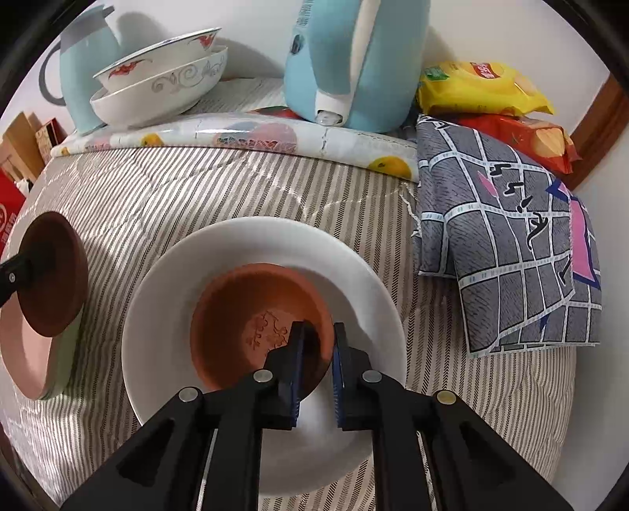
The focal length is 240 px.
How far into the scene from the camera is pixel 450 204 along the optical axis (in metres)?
0.135

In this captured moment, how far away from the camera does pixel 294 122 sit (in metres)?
0.185

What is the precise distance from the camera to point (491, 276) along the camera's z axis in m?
0.116

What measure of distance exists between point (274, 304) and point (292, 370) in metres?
0.049

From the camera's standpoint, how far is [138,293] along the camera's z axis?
86 millimetres

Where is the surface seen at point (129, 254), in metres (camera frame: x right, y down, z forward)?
(-0.157, -0.011, 0.155)

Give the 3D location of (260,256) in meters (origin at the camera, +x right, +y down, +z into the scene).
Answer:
(-0.029, -0.006, 0.118)

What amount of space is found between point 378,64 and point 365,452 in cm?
25.6

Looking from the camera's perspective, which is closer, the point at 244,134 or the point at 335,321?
the point at 335,321

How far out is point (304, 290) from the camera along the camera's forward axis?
110 mm

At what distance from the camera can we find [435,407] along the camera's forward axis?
6.1 cm

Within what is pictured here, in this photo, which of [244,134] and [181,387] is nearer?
[181,387]

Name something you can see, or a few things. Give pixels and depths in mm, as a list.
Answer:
- fruit-print roll (236, 136): 185 mm
- terracotta bowl (251, 321): 126 mm
- white bowl (220, 252): 110 mm
- checked cloth (511, 243): 132 mm

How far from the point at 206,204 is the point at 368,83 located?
174 mm

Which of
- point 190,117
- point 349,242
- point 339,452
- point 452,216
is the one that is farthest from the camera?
point 190,117

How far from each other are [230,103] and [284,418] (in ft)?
1.089

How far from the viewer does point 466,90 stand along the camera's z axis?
174 mm

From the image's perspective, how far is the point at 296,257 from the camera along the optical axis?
0.116 m
